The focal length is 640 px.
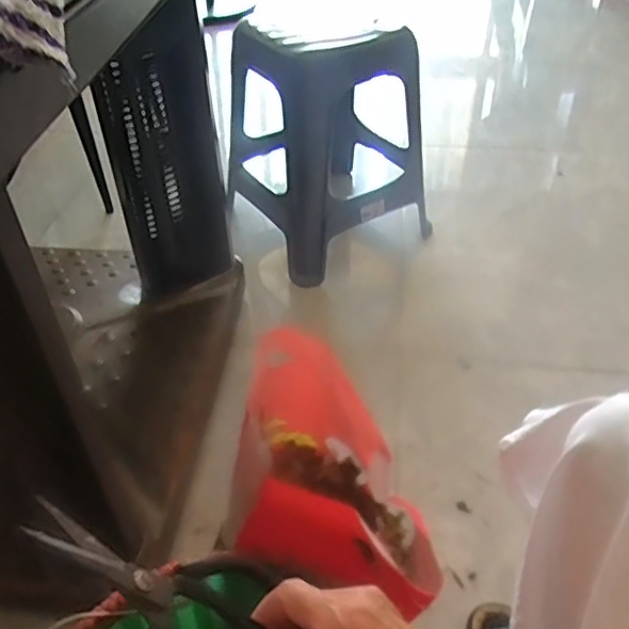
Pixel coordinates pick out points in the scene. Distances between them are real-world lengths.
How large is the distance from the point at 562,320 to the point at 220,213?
680mm

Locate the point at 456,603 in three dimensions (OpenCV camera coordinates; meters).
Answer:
(0.179, 0.363, 0.808)

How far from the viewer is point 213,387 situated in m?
1.00

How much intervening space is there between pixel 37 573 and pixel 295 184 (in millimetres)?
767

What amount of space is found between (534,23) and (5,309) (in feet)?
8.45

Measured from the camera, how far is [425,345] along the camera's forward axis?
113.3 cm

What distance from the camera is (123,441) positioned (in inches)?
34.52

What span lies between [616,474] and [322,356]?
0.800 ft

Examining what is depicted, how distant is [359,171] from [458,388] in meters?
0.77

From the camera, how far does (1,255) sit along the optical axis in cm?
46.2

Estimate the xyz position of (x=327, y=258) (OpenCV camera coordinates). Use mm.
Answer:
(27, -112, 1287)

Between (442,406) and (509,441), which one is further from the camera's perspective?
(442,406)

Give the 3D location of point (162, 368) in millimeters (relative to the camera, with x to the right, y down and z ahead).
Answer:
(-239, 85, 1012)

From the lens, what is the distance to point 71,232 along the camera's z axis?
62.54 inches

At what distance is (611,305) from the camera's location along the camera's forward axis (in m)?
1.25

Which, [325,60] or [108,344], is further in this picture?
[325,60]

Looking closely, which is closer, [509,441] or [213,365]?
[509,441]

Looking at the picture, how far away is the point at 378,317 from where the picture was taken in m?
1.25

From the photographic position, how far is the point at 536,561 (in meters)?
0.49

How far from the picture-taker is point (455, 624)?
2.580ft

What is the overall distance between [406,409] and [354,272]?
363 millimetres

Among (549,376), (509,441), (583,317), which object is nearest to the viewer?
(509,441)

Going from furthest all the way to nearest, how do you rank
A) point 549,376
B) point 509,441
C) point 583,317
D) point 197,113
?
point 583,317
point 549,376
point 197,113
point 509,441
